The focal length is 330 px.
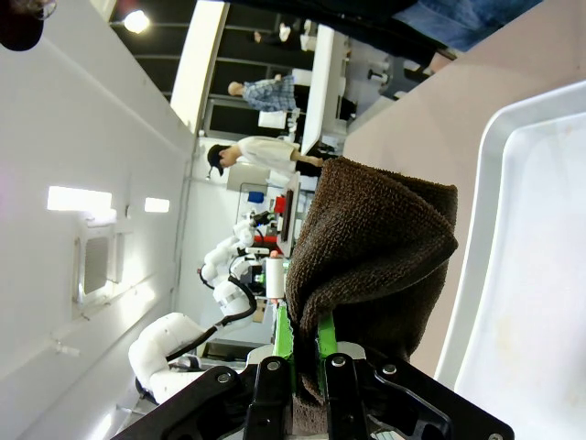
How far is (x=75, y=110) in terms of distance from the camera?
2.028 meters

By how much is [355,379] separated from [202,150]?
17.895 feet

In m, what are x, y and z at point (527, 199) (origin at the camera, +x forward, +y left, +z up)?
(0.272, -0.230, 0.026)

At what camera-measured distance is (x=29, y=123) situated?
1546 millimetres

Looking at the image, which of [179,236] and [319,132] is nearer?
[319,132]

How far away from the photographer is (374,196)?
128 millimetres

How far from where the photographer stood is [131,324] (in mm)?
3470

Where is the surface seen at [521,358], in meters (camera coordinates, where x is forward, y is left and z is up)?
(0.244, -0.213, -0.124)

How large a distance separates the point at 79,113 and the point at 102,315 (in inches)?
73.13

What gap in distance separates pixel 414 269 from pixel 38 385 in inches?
105.00

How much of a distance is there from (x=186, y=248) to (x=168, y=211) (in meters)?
0.859

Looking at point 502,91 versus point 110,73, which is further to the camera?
point 110,73

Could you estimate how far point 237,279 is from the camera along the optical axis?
112.3 cm

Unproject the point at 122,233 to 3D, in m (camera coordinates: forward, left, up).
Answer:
(3.156, 1.769, -0.072)

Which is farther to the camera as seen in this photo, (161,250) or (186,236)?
(186,236)

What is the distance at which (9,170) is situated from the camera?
4.727 feet

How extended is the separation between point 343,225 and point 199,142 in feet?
17.840

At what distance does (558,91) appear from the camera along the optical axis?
0.671 ft

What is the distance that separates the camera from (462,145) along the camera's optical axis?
40.3 centimetres

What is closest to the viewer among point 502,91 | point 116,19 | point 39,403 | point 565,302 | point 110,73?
point 565,302

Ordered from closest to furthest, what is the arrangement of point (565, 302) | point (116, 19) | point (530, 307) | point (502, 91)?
1. point (565, 302)
2. point (530, 307)
3. point (502, 91)
4. point (116, 19)

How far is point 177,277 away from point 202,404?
5402 millimetres

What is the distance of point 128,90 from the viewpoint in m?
2.784
